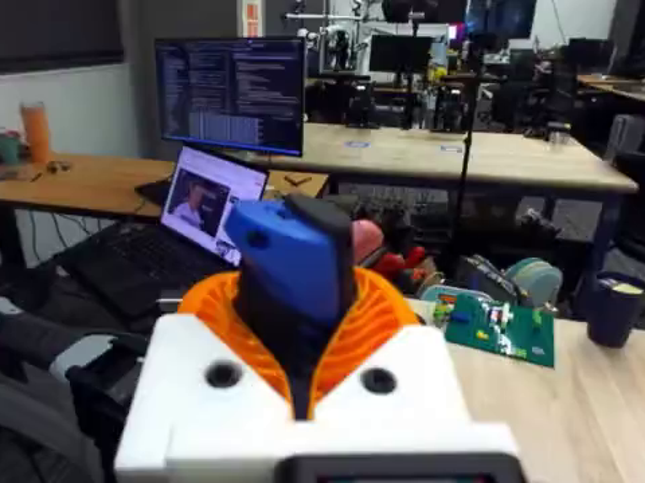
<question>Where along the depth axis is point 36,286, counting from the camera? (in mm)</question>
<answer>Roughly 1738 mm from the viewpoint.</answer>
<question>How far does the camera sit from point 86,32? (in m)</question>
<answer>About 2.687 m from the camera.</answer>
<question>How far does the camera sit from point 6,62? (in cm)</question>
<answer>I'd say 218.6 cm.</answer>
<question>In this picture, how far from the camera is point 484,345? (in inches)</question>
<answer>Estimated at 30.7 in.</answer>
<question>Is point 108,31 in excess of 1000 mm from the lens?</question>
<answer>Yes.</answer>
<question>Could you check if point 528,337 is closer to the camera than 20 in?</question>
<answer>No.</answer>
